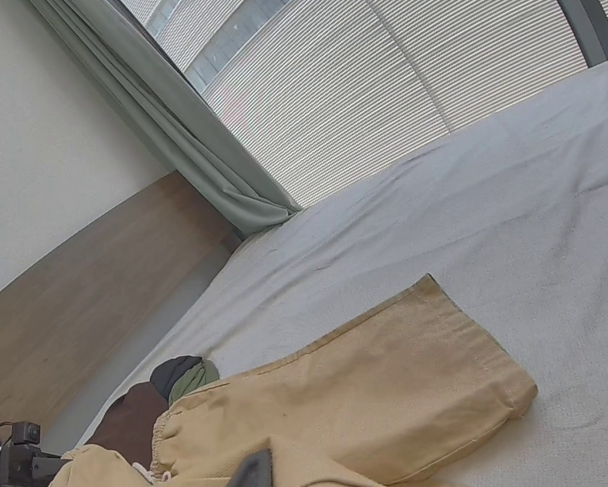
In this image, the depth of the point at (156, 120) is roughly 120.0 cm.
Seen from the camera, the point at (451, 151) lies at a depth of 80.5 cm.
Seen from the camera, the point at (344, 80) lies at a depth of 111.2 cm.
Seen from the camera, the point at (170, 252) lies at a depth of 119.4 cm.
